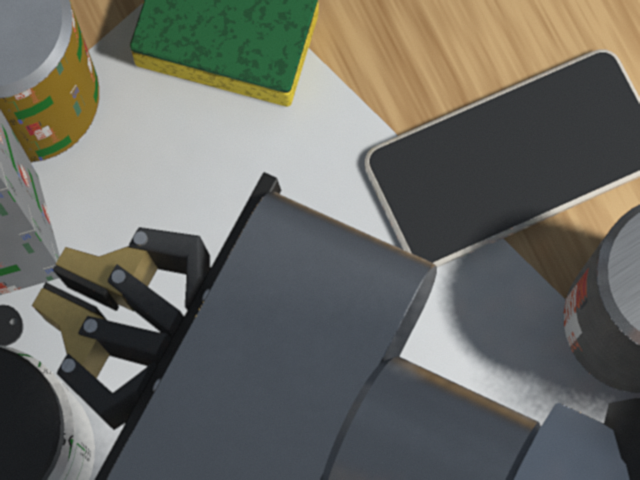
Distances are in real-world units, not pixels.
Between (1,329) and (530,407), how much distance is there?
0.268 m

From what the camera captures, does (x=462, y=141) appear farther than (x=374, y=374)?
Yes

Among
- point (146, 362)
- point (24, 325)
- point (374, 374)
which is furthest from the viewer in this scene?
point (24, 325)

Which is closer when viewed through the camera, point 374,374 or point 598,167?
point 374,374

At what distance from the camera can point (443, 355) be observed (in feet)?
2.728

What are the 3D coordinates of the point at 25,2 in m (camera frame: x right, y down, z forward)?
(-0.135, -0.109, 0.759)

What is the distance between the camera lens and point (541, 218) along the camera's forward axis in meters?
0.842

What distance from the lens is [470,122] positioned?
85.3 cm

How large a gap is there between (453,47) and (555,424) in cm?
39.8

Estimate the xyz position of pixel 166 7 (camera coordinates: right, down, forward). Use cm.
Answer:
(-7.8, -11.9, 84.5)

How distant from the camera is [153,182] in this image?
85.3 centimetres

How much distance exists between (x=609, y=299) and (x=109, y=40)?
30.8cm

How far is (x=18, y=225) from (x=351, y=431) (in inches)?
10.68

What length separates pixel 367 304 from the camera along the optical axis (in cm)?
53.9

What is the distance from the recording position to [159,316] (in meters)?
0.546

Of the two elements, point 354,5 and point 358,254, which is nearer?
point 358,254

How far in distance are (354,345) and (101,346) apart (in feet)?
0.286

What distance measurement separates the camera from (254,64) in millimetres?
838

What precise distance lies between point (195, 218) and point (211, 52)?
85mm

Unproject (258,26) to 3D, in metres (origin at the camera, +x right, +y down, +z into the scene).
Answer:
(-0.031, -0.109, 0.843)

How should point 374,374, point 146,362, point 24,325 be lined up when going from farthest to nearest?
point 24,325, point 146,362, point 374,374

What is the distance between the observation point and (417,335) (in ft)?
2.736

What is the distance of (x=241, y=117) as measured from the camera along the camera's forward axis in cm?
86.1
